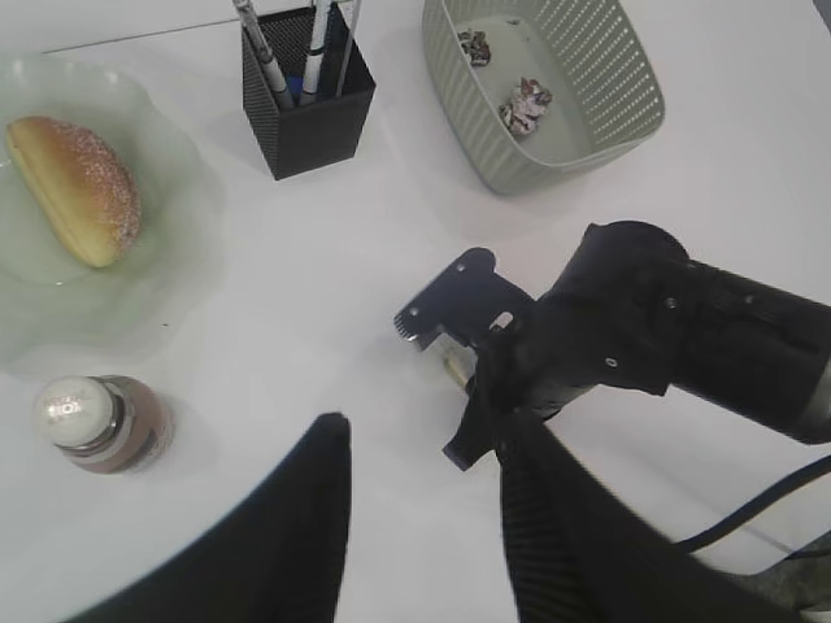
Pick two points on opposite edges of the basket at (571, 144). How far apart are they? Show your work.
Real span ≈ 17.6 cm
Edge pixels: (443, 107), (638, 40)
Span in pixels = sqrt((638 - 443)^2 + (107 - 40)^2) = 206 px
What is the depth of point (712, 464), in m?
0.553
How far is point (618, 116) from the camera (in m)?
0.580
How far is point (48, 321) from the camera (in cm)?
44.2
